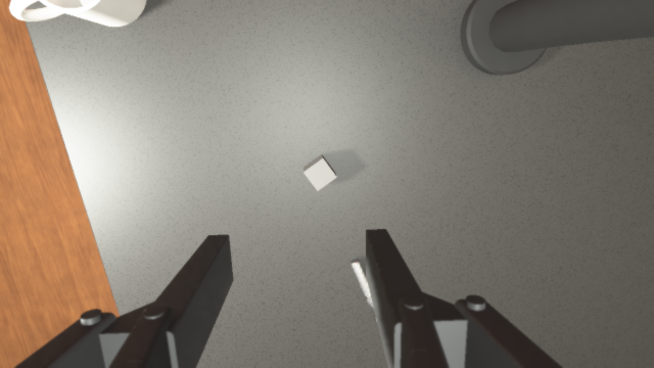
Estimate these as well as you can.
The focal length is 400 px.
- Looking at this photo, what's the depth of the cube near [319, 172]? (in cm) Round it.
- 42 centimetres
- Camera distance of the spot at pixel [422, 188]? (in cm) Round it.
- 46 centimetres
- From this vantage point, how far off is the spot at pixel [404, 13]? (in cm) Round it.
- 41 centimetres
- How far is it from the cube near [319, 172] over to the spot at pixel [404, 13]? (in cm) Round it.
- 18 centimetres
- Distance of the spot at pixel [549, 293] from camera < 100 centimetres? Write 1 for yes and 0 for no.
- 1
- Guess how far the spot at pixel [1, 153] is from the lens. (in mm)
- 1159 millimetres
